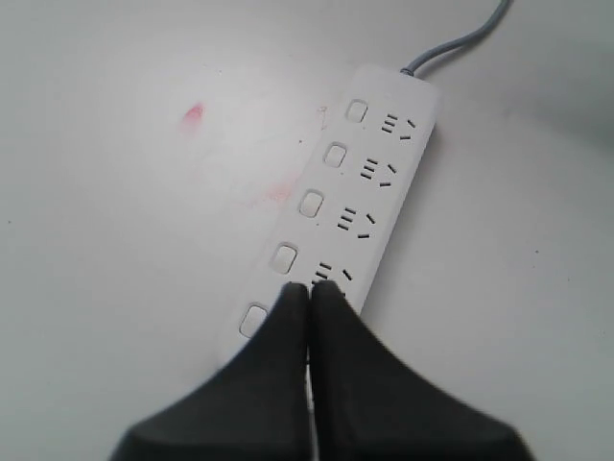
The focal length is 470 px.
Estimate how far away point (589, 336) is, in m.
0.31
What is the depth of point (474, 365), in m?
0.30
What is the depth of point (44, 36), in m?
0.39
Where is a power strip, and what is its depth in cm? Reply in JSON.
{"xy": [333, 230], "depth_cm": 29.1}
